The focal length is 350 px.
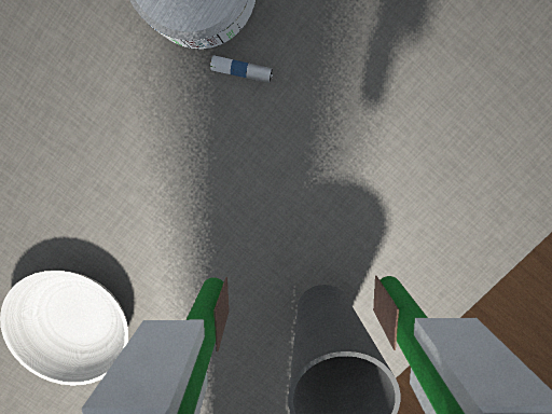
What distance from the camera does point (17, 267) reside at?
0.982 ft

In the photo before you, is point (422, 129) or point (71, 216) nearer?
point (422, 129)

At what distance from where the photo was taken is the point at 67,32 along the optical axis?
0.26 m

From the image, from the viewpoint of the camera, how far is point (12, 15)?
0.831 feet

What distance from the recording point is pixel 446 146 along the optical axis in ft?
0.88

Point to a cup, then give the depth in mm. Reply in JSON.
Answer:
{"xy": [337, 375], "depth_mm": 256}

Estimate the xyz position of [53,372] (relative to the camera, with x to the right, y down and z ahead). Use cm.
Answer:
(-19.2, 14.3, 29.7)

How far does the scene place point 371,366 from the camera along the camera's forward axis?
0.24 metres

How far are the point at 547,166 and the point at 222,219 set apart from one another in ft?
0.86

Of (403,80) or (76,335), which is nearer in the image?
(403,80)

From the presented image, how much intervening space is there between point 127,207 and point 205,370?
19.8 cm

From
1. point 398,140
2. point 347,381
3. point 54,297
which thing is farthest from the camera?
point 54,297

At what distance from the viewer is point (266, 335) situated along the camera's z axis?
12.22 inches

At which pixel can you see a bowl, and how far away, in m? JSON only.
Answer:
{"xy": [64, 327], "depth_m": 0.307}

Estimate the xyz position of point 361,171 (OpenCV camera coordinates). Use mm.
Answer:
(68, -28, 275)

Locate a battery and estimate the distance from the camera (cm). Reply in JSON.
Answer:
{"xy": [240, 69], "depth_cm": 24.9}

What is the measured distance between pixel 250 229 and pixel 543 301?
1492 millimetres

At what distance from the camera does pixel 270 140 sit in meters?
0.27

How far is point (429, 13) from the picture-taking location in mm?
248

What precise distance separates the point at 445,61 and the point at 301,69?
4.21 inches
